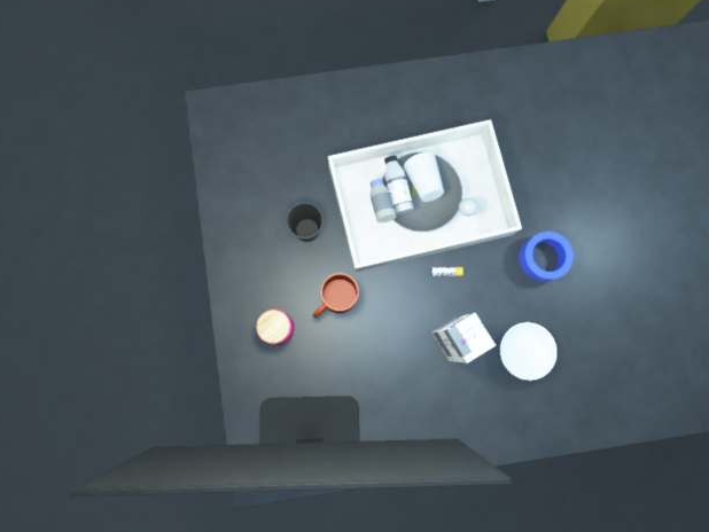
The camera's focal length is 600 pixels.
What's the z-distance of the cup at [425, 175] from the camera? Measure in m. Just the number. 1.32
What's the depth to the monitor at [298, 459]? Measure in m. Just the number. 1.02
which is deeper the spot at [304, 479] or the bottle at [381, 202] bottle at [381, 202]
